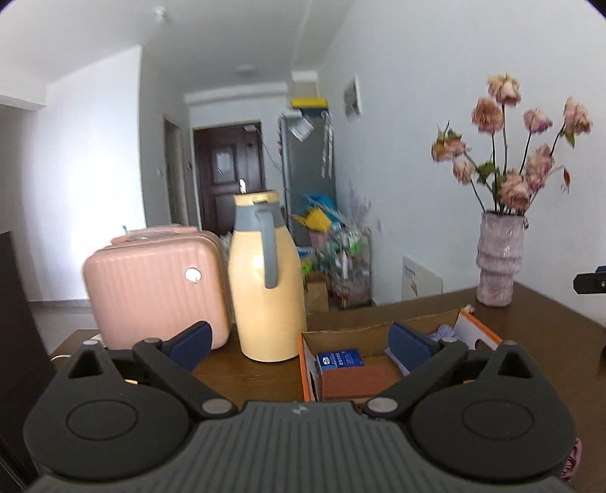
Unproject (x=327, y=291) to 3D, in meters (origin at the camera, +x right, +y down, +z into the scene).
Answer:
(0.205, 0.308, 2.250)

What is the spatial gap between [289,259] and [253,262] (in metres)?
0.065

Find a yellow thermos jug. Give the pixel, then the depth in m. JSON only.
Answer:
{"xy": [264, 276], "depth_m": 0.450}

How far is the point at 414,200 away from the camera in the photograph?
145.5 centimetres

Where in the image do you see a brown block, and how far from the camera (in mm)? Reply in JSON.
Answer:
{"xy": [360, 381], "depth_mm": 395}

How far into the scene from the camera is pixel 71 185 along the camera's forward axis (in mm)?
2174

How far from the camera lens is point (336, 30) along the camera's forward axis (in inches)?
84.77

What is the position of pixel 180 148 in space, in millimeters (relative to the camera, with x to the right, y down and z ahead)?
(-1772, -1527, 3676)

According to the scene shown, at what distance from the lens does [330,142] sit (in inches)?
116.59

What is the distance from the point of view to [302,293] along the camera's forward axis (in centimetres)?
53.4

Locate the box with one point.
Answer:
[309, 364]

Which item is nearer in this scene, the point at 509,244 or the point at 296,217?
the point at 509,244

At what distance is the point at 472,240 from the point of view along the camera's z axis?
100.7 cm

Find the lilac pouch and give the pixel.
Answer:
[443, 332]

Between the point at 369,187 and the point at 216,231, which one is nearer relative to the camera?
the point at 369,187

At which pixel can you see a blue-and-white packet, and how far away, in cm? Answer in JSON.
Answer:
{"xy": [338, 358], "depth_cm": 46.9}

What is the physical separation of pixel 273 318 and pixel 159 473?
46.7 centimetres

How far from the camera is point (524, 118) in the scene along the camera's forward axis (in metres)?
0.386

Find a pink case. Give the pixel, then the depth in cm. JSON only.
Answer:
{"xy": [151, 280], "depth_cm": 48.3}

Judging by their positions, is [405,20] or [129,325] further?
[405,20]

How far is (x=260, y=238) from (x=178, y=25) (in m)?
2.699

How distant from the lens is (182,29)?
1.896m

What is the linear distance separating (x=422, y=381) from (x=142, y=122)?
3068mm
